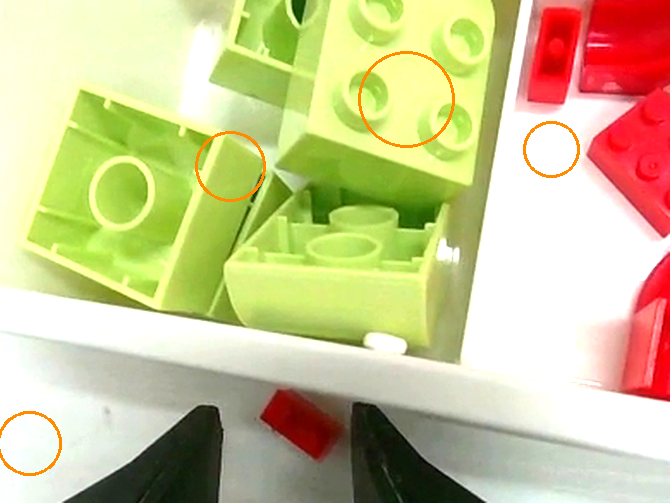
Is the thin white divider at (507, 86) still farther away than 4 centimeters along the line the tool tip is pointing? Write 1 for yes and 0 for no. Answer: 0
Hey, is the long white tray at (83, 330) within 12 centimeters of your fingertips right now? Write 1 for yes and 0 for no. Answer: 1
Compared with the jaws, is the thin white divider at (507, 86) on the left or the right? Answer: Right, judging by the image.
